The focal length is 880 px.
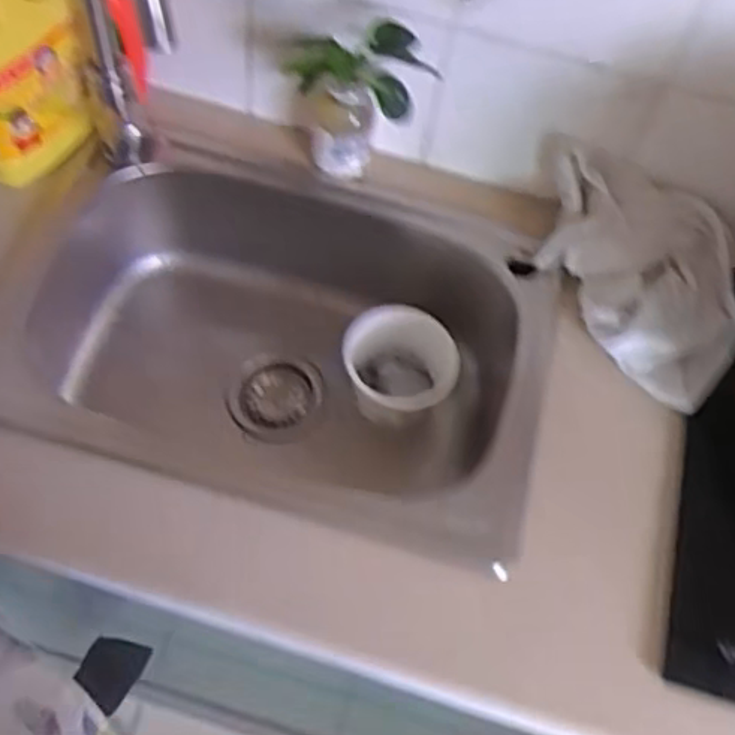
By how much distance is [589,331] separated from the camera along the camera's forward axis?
863 mm

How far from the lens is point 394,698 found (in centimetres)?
143.2

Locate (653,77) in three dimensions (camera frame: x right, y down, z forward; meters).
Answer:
(0.259, -0.263, 0.791)

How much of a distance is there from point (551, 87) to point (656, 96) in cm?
9.8

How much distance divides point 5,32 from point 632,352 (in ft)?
2.10

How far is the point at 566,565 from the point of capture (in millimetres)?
748

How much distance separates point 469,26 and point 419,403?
37.2 centimetres

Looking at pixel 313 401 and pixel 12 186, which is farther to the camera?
pixel 313 401

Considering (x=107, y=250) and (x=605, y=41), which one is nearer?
(x=605, y=41)

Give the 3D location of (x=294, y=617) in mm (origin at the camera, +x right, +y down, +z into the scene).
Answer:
(-59, 201, 723)

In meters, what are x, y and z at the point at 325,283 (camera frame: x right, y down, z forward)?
(-0.049, -0.098, 1.029)

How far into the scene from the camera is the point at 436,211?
0.93 m

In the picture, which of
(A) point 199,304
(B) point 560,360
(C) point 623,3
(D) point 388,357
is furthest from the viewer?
(A) point 199,304

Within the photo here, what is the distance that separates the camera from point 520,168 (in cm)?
91.2

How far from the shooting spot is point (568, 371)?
2.816 feet

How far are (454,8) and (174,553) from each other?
0.56m

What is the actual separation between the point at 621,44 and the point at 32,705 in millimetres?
729

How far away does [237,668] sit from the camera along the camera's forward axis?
1.44m

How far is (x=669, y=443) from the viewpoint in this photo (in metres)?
0.83

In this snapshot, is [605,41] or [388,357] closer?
[605,41]

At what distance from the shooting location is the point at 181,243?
1.03m

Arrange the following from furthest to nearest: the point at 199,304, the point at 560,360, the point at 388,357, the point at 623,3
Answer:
the point at 199,304 → the point at 388,357 → the point at 560,360 → the point at 623,3

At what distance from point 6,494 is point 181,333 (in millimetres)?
404
